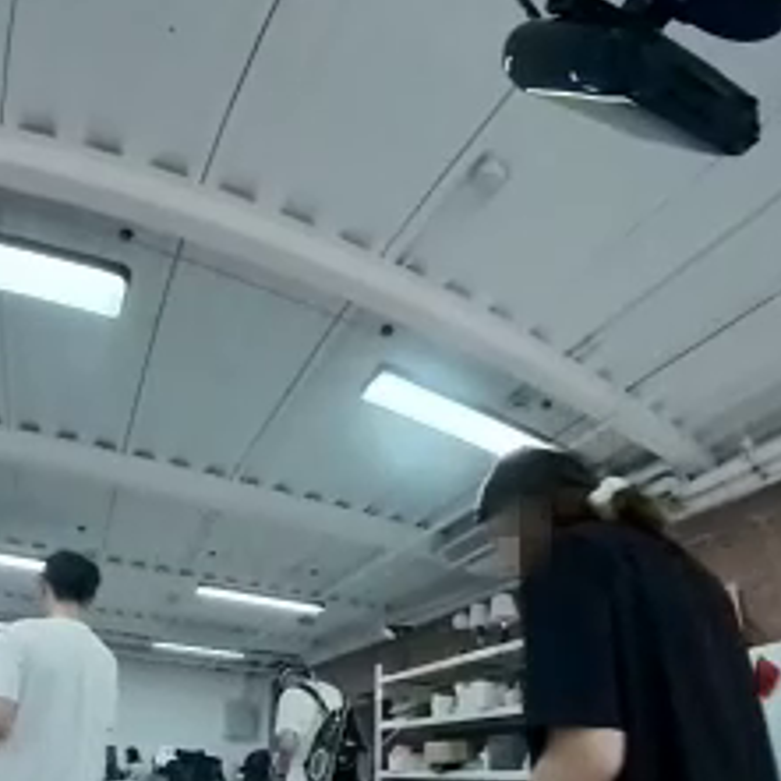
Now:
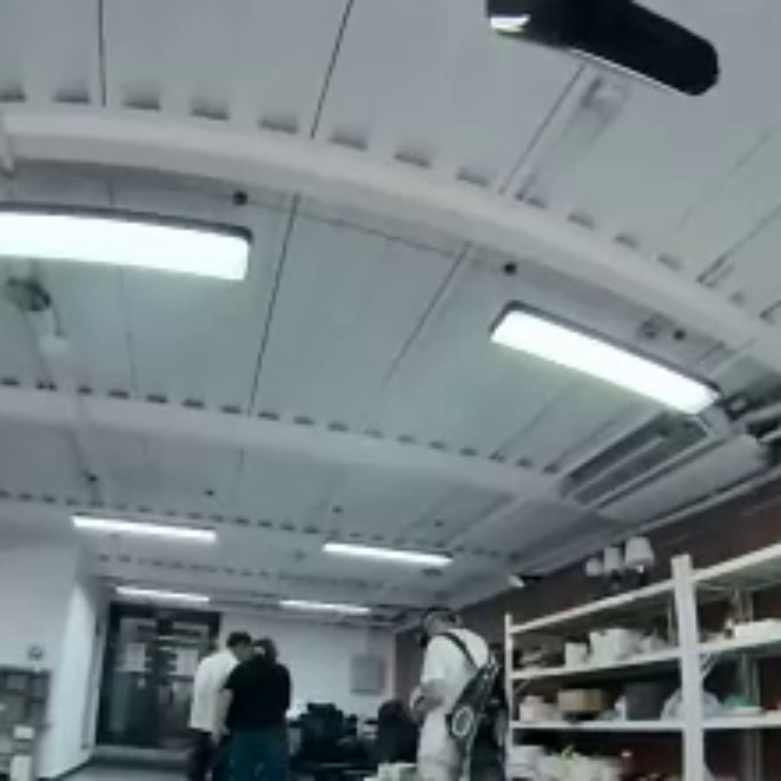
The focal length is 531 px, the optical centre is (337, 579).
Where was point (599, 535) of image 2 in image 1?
[466, 590]
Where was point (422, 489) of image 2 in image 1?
[296, 538]
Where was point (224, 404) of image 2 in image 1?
[99, 439]
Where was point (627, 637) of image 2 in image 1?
[490, 690]
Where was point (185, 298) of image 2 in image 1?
[62, 329]
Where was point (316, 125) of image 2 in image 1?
[206, 171]
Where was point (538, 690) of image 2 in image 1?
[407, 740]
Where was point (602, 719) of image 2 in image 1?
[466, 769]
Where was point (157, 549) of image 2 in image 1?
[25, 583]
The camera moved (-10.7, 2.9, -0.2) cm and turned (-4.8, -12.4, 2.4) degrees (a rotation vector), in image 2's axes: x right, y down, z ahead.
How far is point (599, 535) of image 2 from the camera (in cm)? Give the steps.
Same point in image 1: (466, 590)
Lens distortion: too large to triangulate
Depth: about 451.4 cm
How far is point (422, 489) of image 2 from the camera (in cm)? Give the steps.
Same point in image 1: (296, 538)
Lens distortion: small
Without the rotation = (296, 538) rotated by (4.8, 12.4, -2.4) degrees = (409, 492)
Parallax in x = 409 - 422 = -13 px
Pixels from centre = 409 - 337 = 72 px
Depth = (focal length * move right - pixels from centre * move ahead) / parallax = (531 * (-10.7) - 72 * (-0.2)) / (-13) = (-5681.7 - (-14.4)) / (-13) = -5667.3 / (-13) = 435.9 cm
